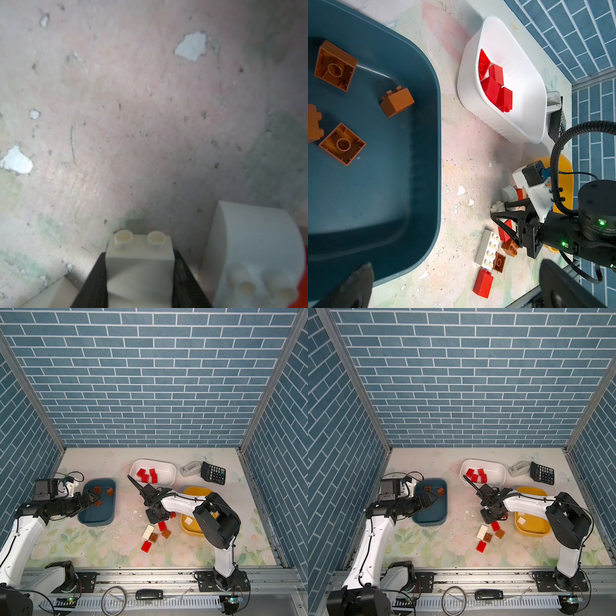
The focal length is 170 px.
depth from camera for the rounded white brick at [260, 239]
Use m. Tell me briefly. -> Its depth is about 0.075 metres.
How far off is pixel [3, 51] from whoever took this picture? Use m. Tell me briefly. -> About 0.069 metres.
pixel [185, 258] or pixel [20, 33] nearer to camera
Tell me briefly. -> Pixel [20, 33] is the nearer one.
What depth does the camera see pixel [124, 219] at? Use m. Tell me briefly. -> The camera is 0.089 metres from pixel [124, 219].
